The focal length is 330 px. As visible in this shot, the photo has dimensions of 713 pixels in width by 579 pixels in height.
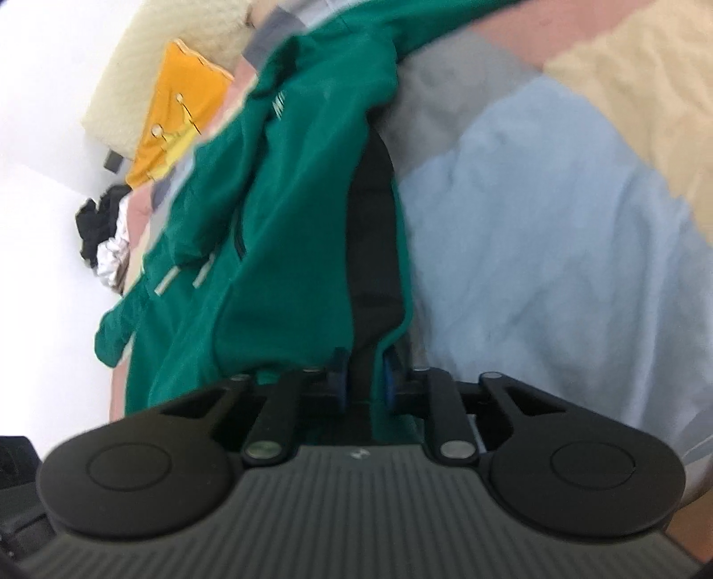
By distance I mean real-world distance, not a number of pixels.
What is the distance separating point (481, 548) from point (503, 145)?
0.204 metres

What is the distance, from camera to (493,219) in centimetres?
16.4

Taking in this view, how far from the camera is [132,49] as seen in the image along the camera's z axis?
0.731 meters

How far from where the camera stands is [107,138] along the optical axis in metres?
0.978

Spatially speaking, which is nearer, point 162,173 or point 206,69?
point 206,69

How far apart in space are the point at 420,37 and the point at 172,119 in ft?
3.053

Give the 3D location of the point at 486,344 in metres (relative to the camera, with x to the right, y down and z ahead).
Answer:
(0.057, 0.032, 0.144)

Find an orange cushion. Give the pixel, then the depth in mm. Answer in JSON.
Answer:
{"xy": [178, 116], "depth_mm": 847}

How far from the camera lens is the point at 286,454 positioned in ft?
0.180

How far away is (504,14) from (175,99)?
0.997 metres

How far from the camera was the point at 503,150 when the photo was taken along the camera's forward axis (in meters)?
0.180

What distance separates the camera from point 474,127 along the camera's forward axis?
0.206 metres

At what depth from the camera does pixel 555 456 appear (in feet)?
0.160

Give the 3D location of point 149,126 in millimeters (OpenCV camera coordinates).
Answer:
(-755, -525, 900)

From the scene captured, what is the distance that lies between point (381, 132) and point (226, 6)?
959 mm

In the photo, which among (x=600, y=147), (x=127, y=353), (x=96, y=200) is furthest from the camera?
(x=96, y=200)

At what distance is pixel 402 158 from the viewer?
240mm

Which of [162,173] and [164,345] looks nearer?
[164,345]
